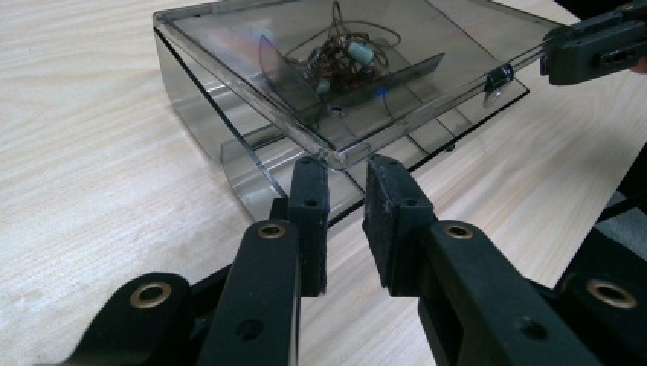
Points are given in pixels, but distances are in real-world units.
the point at (x=43, y=130) to the point at (x=530, y=269) straight line: 268 millimetres.
3D dist the point at (x=90, y=260) to the point at (x=193, y=28): 114 millimetres.
farther one between the point at (x=43, y=130) and the point at (x=499, y=208): The point at (x=499, y=208).
measured depth of the point at (x=321, y=182): 90 millimetres.
